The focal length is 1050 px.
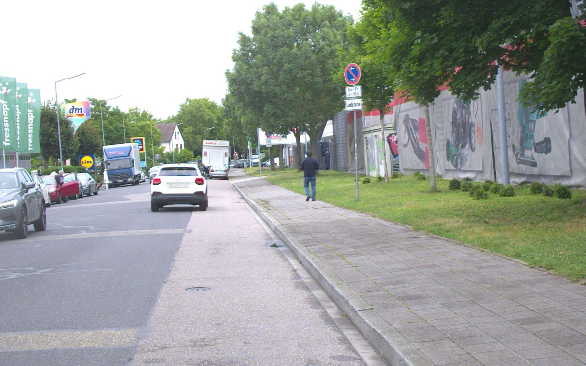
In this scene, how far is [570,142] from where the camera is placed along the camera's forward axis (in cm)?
2565

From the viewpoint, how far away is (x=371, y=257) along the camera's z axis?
14.4m

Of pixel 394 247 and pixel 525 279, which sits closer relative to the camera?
pixel 525 279

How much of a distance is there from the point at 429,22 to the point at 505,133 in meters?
14.1

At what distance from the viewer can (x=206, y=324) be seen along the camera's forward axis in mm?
9858

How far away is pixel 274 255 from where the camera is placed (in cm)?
1714

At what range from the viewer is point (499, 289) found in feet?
33.4

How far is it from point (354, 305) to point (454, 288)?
108cm

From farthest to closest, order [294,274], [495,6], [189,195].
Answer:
[189,195], [495,6], [294,274]

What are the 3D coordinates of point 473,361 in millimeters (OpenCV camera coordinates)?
(1235, 1227, 7079)

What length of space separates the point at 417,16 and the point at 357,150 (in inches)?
1944

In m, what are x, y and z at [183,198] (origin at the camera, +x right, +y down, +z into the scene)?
(-3.35, 0.60, 32.61)

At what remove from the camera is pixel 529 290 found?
9999 millimetres

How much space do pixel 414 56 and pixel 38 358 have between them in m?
11.6

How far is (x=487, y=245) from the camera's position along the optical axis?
46.2 ft

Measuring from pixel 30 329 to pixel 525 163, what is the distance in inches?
870

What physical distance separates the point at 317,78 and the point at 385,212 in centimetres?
3605

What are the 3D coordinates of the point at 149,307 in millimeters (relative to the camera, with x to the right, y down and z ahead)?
(-1481, 1334, 10965)

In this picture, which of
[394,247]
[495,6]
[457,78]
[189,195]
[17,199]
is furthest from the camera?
[189,195]

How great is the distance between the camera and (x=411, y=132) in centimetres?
4773

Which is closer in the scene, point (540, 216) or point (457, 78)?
point (540, 216)

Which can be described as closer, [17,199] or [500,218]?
[500,218]

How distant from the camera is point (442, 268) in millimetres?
12258
